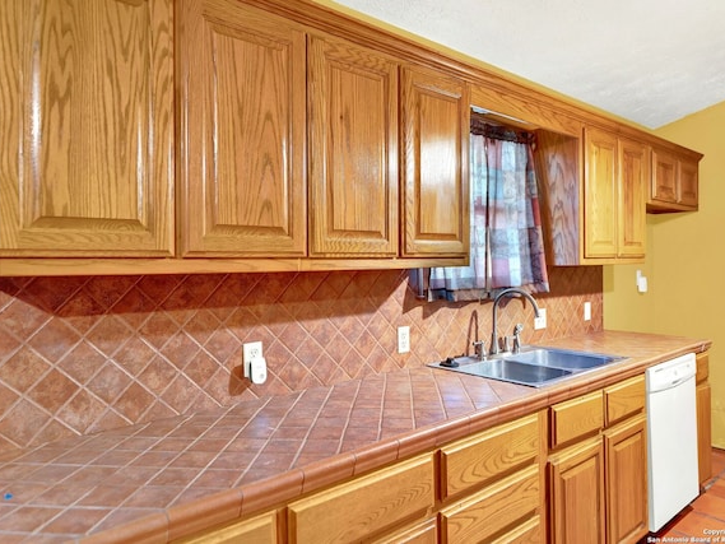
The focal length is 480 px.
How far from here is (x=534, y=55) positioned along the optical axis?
2.52 metres

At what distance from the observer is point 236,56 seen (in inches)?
52.2

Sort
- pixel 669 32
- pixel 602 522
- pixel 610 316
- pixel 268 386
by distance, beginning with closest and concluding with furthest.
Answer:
pixel 268 386, pixel 602 522, pixel 669 32, pixel 610 316

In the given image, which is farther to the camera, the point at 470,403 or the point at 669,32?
the point at 669,32

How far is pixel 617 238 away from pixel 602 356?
811 mm

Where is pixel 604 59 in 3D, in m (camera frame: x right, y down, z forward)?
(1.31, -1.15, 2.66)

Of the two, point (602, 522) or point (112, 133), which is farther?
point (602, 522)

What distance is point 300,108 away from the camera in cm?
145

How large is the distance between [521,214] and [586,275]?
0.90m

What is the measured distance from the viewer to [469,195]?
6.35 ft

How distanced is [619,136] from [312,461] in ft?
8.69

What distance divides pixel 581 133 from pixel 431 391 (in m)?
1.68

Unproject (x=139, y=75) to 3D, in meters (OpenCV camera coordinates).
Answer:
(-0.54, -0.48, 1.16)

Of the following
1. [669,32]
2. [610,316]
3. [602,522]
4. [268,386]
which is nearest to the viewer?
[268,386]

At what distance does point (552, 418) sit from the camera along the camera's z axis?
1.79 m

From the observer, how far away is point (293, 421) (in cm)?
146

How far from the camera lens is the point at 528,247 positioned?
2.70m

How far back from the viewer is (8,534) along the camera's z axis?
0.85 metres

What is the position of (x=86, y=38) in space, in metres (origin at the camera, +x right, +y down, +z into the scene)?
(-0.63, -0.53, 1.09)

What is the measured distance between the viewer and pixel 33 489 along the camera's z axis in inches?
40.0

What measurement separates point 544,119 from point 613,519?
181cm

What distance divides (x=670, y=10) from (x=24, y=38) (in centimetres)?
262

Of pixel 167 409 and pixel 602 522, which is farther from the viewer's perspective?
pixel 602 522
